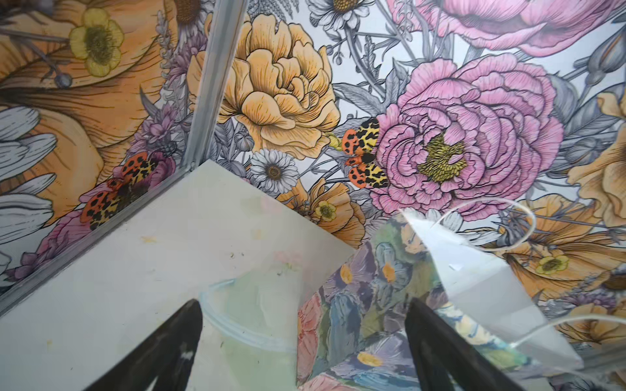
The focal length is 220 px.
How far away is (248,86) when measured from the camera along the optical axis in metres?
0.473

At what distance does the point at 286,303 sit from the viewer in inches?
16.01

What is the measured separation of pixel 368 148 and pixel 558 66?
12.39 inches

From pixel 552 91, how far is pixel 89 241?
0.792 m

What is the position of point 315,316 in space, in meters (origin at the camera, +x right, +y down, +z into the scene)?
(0.016, 0.194, 0.356)

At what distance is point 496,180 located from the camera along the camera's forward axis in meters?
0.454

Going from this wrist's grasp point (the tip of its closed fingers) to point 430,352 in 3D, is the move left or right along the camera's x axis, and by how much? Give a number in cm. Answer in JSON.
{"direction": "right", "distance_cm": 4.6}

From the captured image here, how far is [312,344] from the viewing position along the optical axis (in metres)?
0.334

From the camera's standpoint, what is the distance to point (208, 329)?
12.69 inches

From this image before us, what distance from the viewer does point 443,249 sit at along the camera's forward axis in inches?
12.77

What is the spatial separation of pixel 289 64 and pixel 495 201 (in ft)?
1.687

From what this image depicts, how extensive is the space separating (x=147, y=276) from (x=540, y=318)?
1.713 feet

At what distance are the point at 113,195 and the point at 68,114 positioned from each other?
174 mm

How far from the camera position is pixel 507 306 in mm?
292

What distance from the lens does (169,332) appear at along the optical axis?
0.076 meters

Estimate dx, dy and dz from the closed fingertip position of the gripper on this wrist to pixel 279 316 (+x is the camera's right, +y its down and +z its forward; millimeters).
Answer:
(-45, 159, 290)

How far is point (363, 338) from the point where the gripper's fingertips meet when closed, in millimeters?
202

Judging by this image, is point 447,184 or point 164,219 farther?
point 447,184

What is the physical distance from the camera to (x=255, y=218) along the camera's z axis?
506 mm

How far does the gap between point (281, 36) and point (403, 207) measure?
433mm

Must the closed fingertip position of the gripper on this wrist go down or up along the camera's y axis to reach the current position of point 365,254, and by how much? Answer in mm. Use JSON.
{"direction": "down", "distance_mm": 32}

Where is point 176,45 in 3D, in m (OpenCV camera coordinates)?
(-0.198, -0.206, 0.338)

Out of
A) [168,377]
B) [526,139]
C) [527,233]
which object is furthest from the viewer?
[527,233]

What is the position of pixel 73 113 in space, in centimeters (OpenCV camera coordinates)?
(-26.4, -8.0, 25.0)

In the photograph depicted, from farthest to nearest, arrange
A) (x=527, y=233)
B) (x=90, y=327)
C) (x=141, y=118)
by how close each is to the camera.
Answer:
(x=527, y=233)
(x=141, y=118)
(x=90, y=327)

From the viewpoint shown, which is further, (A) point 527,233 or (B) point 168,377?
(A) point 527,233

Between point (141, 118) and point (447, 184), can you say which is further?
point (447, 184)
